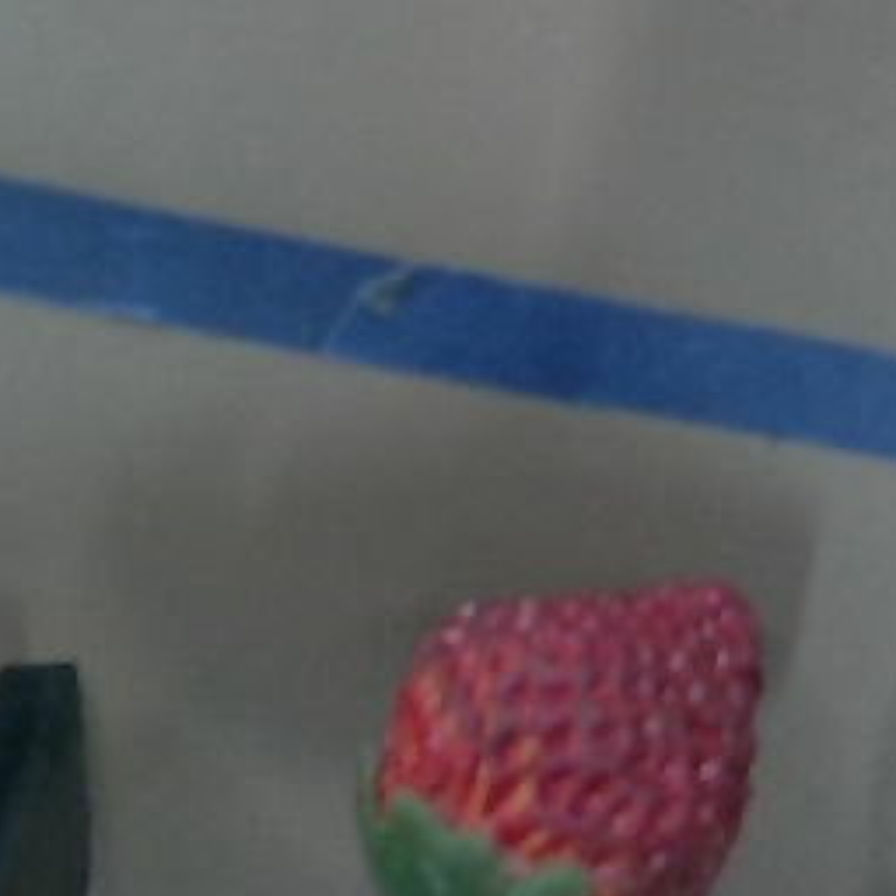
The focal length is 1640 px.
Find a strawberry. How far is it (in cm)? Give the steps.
Pixel: (554, 792)
Opposite edges: (365, 789), (747, 789)
Apparent size = 747 - 365 = 382 px
Physical size ~ 3.1 cm
Distance = focal length * physical size / apparent size = 1640 * 3.1 / 382 = 13.3 cm
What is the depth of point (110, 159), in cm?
13.3
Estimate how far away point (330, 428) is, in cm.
14.2
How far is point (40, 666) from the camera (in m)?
0.146
